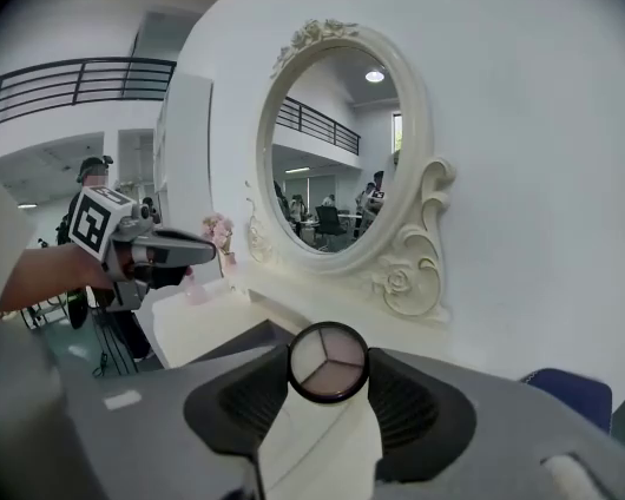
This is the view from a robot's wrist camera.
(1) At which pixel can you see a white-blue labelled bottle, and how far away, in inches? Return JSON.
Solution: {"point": null, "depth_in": null}
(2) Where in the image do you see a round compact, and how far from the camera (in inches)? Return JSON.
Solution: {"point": [329, 362], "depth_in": 3.8}
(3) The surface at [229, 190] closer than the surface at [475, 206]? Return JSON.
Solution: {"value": false}
